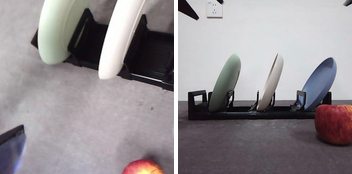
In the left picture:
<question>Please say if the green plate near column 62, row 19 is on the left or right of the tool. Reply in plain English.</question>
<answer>The green plate near column 62, row 19 lies to the gripper's left.</answer>
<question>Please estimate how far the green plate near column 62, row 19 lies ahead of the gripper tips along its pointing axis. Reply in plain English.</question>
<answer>Only counting the approach direction, the green plate near column 62, row 19 is forward of the fingertip plane by 12.3 in.</answer>
